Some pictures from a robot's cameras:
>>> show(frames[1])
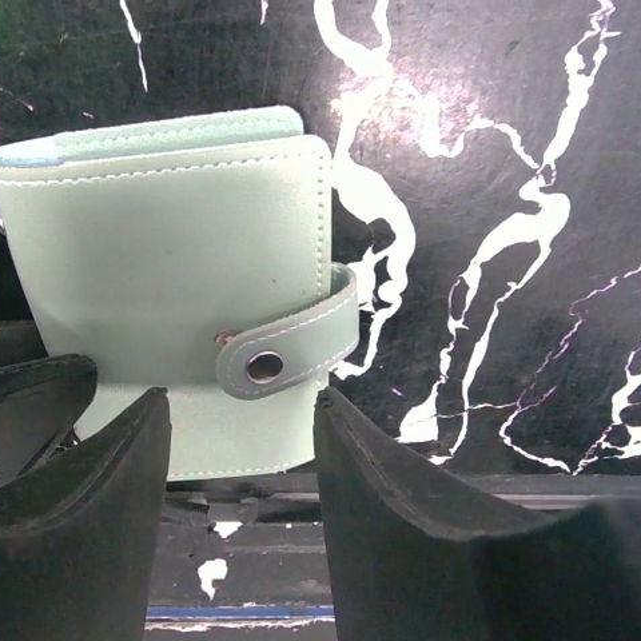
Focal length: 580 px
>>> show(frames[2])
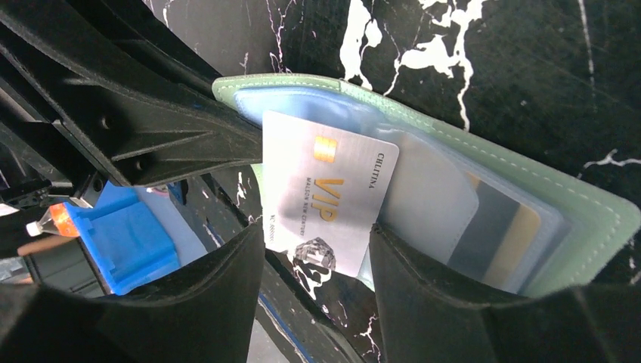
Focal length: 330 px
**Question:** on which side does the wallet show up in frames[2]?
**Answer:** right

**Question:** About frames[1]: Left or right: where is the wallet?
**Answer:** left

